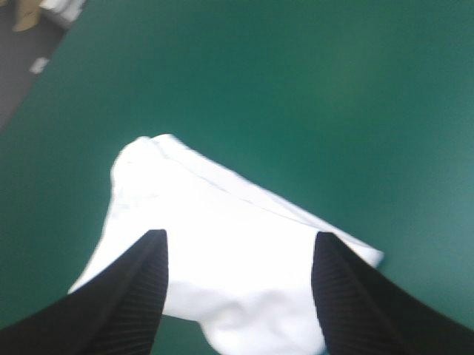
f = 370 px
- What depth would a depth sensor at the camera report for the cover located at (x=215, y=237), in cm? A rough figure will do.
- 33 cm
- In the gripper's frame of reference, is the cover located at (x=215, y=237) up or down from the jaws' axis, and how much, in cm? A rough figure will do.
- Down 11 cm
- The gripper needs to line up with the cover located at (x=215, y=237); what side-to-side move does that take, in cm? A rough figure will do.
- Left 2 cm
